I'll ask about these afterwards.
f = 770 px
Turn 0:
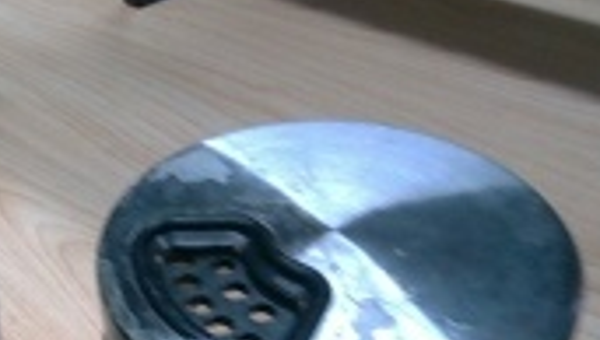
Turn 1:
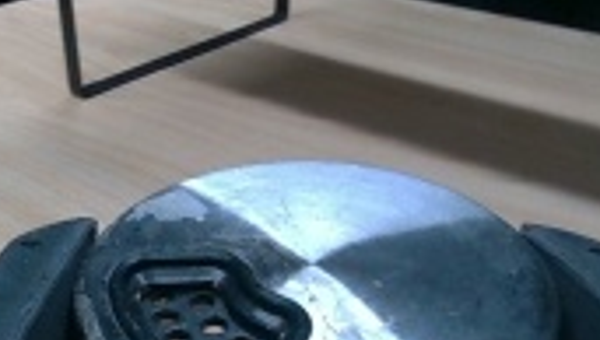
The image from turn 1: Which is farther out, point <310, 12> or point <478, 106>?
point <310, 12>
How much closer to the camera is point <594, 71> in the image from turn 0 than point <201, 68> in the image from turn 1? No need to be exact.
5 centimeters
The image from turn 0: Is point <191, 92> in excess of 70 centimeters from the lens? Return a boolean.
false
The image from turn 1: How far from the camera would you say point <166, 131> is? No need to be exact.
29 centimeters
